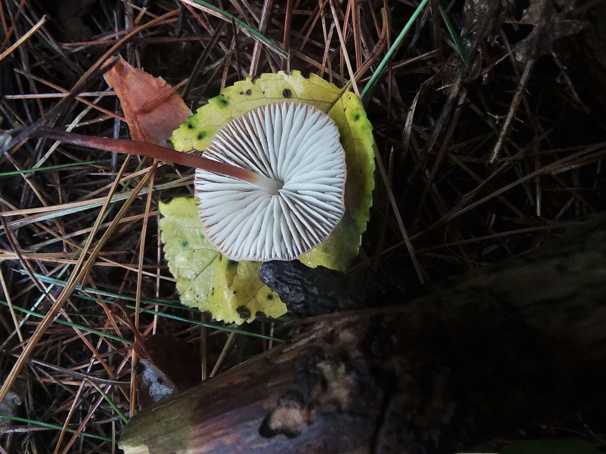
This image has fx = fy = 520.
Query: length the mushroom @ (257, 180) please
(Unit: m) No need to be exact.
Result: 0.07 m
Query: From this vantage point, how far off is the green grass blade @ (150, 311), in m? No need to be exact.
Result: 0.13 m
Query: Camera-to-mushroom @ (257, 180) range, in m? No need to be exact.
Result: 0.11 m
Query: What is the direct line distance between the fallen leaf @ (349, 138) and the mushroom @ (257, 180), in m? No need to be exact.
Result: 0.02 m
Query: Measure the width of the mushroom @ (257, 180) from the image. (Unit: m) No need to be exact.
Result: 0.03 m
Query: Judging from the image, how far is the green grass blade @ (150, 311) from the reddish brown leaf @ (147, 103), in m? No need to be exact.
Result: 0.05 m
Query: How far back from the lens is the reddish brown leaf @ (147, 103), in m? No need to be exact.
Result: 0.13 m
